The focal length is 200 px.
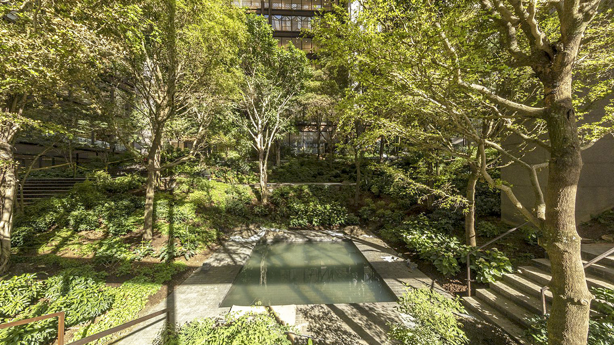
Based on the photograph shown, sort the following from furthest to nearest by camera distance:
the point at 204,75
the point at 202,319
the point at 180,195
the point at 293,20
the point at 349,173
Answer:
the point at 293,20, the point at 349,173, the point at 180,195, the point at 204,75, the point at 202,319

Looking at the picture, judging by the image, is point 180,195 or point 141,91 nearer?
point 141,91

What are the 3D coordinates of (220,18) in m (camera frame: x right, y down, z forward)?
(-3.03, -5.40, 7.11)

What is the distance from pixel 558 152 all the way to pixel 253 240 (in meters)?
9.47

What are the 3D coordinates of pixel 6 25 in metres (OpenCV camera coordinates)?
(-6.25, -3.06, 4.23)

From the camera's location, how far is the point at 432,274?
6.09 m

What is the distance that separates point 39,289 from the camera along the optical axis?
175 inches

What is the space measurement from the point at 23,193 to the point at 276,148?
15.2m

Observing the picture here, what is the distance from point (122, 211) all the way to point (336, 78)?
1349cm

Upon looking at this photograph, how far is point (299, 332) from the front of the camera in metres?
3.78

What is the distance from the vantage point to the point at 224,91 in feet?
27.7

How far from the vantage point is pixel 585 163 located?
634cm

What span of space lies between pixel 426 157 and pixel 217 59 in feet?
27.7

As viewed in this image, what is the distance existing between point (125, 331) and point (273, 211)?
27.6 feet

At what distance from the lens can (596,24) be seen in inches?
212

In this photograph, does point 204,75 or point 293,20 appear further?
point 293,20

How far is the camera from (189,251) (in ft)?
24.4

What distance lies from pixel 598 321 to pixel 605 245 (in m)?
3.72

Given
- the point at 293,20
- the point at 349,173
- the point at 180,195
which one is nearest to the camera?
the point at 180,195

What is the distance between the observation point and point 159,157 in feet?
35.7

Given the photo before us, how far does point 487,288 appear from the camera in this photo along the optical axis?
509 centimetres

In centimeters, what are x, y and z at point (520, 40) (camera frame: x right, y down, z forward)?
(458, -284, 437)

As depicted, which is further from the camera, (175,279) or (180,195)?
(180,195)
